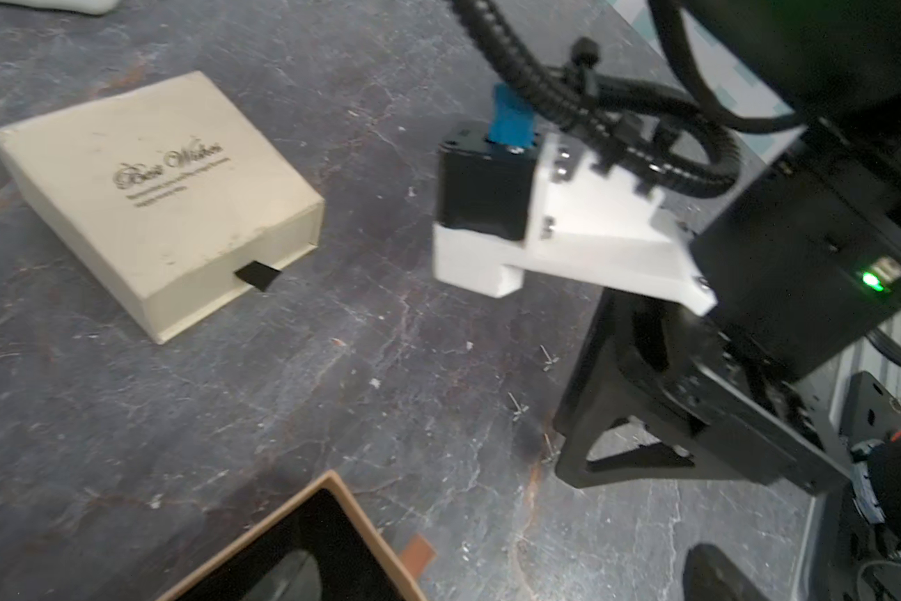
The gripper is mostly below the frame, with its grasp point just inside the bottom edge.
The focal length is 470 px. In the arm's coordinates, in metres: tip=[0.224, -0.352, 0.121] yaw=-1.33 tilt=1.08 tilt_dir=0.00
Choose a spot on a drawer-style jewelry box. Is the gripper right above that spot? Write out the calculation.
Drawer-style jewelry box: pixel (382, 560)
Where the gripper would land: (403, 600)
Offset right in the picture ≈ -0.009 m
Offset up in the picture ≈ 0.011 m
Picture right, in the arm's axes = (cos(yaw), sin(yaw)) = (cos(-1.33), sin(-1.33)) = (0.238, -0.971)
Picture up, in the arm's axes = (-sin(yaw), cos(yaw)) = (0.971, 0.238)
Move = offset right × picture right + offset up × picture up = -0.009 × (0.238, -0.971) + 0.011 × (0.971, 0.238) = (0.009, 0.011) m
Goal = tip + move = (0.224, -0.352) + (0.009, 0.011) = (0.233, -0.341) m
Length of the move = √(0.009² + 0.011²) = 0.014 m
Lined up (within 0.02 m)? 0.014 < 0.02, so yes
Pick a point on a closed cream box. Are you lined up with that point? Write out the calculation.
Closed cream box: pixel (165, 200)
Where the gripper would land: (403, 600)
Offset right in the picture ≈ -0.107 m
Offset up in the picture ≈ 0.121 m
Picture right, in the arm's axes = (cos(yaw), sin(yaw)) = (cos(-1.33), sin(-1.33)) = (0.238, -0.971)
Picture up, in the arm's axes = (-sin(yaw), cos(yaw)) = (0.971, 0.238)
Move = offset right × picture right + offset up × picture up = -0.107 × (0.238, -0.971) + 0.121 × (0.971, 0.238) = (0.092, 0.133) m
Goal = tip + move = (0.224, -0.352) + (0.092, 0.133) = (0.316, -0.219) m
Length of the move = √(0.092² + 0.133²) = 0.162 m
Lined up (within 0.02 m)? 0.162 ≥ 0.02, so no
